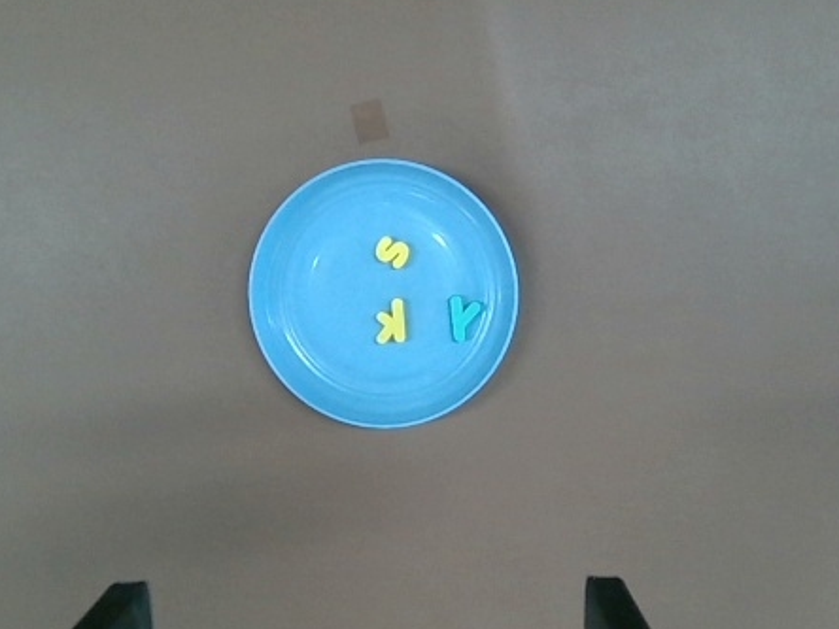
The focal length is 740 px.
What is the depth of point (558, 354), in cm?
56.1
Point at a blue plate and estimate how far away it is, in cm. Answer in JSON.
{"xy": [337, 365], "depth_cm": 56.2}
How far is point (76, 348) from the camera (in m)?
0.573
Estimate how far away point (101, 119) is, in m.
0.555
